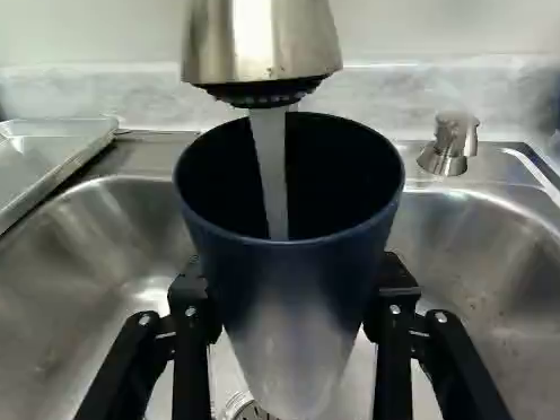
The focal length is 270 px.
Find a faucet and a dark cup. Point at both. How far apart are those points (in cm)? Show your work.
Faucet: pixel (257, 14), depth ≈ 7.5 cm
Dark cup: pixel (286, 290), depth ≈ 7.7 cm
Gap across the image ≈ 7.8 cm
Depth gap = 7.7 - 7.5 = 0.2 cm
Straight-line distance = sqrt(gap across the image^2 + depth gap^2) = sqrt(7.8^2 + 0.2^2) = 7.8 cm
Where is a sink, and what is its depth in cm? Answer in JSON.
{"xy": [88, 244], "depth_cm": 34.0}
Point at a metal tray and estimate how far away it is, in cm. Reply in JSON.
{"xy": [20, 166], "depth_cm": 36.8}
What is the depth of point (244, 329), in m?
0.098
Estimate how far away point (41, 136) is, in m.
0.425
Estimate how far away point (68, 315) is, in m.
0.328
